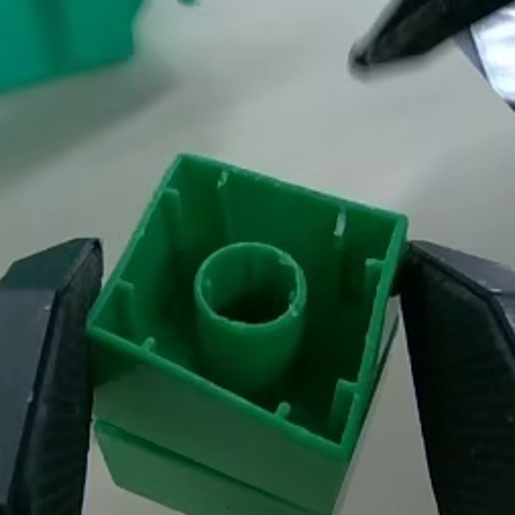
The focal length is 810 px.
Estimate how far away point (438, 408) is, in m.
0.086
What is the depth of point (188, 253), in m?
0.109
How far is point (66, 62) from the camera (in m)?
0.333
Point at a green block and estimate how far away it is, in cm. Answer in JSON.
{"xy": [263, 371], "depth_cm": 9.8}
